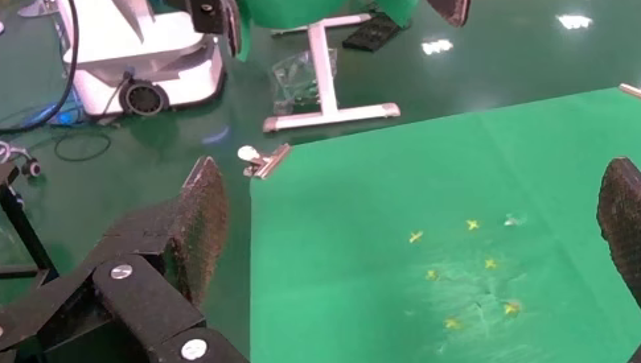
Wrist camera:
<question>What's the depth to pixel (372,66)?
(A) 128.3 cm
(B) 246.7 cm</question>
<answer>(B) 246.7 cm</answer>
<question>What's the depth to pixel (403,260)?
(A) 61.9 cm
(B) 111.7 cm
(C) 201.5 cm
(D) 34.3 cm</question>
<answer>(A) 61.9 cm</answer>
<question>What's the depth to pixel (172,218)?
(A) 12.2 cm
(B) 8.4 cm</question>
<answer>(A) 12.2 cm</answer>
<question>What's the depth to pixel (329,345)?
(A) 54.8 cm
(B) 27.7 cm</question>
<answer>(A) 54.8 cm</answer>
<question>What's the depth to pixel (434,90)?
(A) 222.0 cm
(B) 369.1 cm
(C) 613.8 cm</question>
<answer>(A) 222.0 cm</answer>
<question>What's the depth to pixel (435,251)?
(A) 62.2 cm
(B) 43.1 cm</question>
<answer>(A) 62.2 cm</answer>
